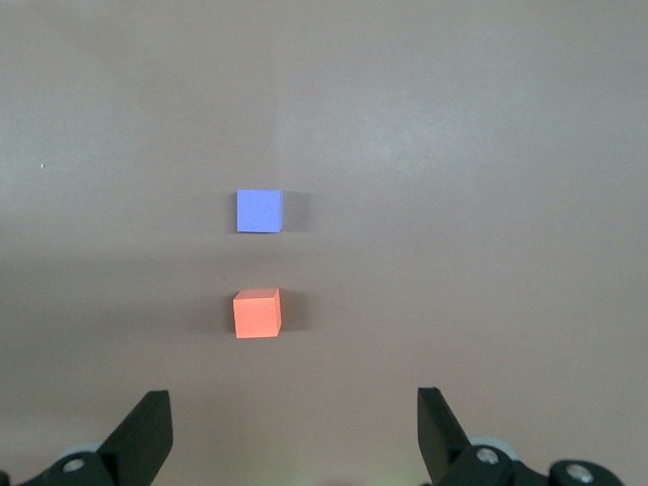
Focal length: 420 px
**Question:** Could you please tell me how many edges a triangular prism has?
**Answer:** Nine edges

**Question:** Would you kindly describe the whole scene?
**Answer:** The view looks down on a smooth, greyish surface with soft reflections of light. A blue cube lies above an orange one in the picture, each casting faint shadows to its sides. Two black gripper fingers reach in from the bottom corners, and nothing is held between them.

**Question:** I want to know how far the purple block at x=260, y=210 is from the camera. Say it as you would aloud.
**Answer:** Twenty-four inches.

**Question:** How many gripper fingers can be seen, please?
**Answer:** Two fingers

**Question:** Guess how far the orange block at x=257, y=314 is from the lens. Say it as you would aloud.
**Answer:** Twenty-five inches.

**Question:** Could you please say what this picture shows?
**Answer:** Two small cubes, one blue and one orange, sit on a plain grey surface in front of a gripper's two dark fingers.

